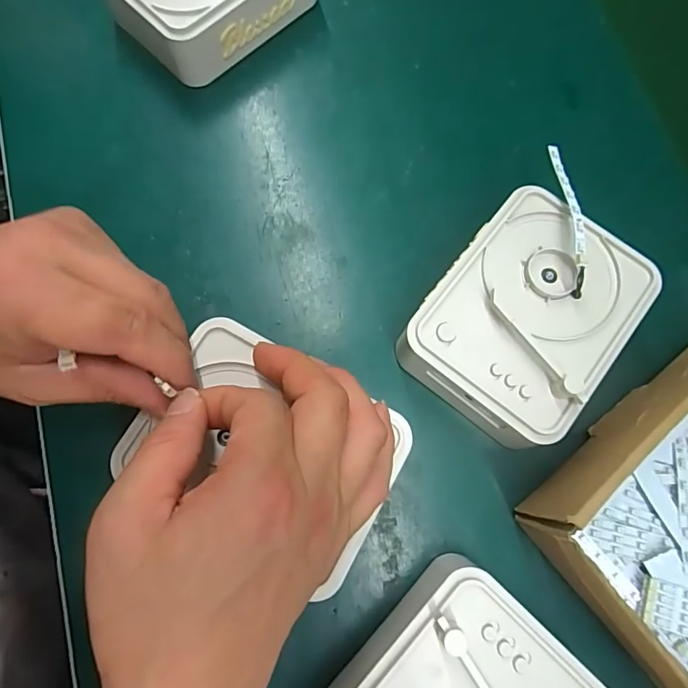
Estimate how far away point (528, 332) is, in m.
0.25
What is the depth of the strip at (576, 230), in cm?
26.6
